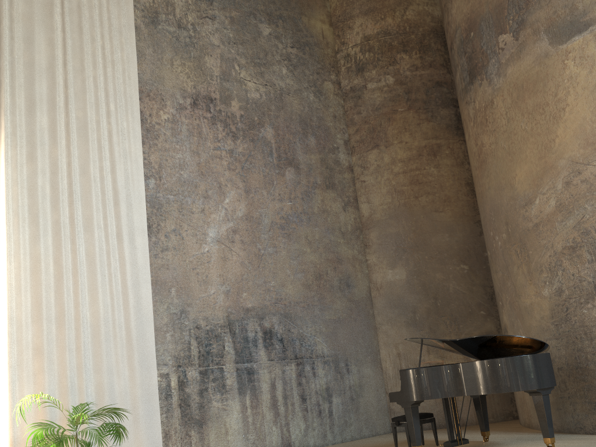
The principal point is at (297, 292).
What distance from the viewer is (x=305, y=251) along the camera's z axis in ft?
27.0

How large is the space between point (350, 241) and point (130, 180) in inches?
152

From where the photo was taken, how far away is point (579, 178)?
5.80 metres

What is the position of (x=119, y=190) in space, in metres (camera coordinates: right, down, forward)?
(-2.25, -1.29, 6.44)

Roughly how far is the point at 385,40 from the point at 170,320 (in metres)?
6.60

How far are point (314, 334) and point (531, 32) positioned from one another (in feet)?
16.3

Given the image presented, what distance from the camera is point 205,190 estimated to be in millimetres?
7383

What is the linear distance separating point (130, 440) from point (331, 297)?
12.5ft

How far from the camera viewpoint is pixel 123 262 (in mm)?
6278

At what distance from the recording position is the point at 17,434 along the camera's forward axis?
5283 millimetres

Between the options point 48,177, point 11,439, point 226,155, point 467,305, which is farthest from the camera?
point 467,305

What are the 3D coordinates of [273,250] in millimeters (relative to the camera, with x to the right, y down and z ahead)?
(-380, -646, 7847)

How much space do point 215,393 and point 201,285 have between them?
4.81 feet

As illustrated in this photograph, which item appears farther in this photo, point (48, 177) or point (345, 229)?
point (345, 229)

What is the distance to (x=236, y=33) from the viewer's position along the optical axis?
27.5 feet

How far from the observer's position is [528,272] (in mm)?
6521

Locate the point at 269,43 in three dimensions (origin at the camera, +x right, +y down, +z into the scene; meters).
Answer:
(-0.48, -4.27, 8.77)

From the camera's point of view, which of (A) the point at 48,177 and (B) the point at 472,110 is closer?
(A) the point at 48,177

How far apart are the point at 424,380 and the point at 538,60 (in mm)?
4167

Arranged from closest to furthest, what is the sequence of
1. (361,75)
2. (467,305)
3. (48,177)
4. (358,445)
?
(48,177)
(358,445)
(467,305)
(361,75)

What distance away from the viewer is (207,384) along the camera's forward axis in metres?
6.75

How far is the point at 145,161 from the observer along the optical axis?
22.8 ft

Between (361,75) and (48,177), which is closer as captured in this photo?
(48,177)
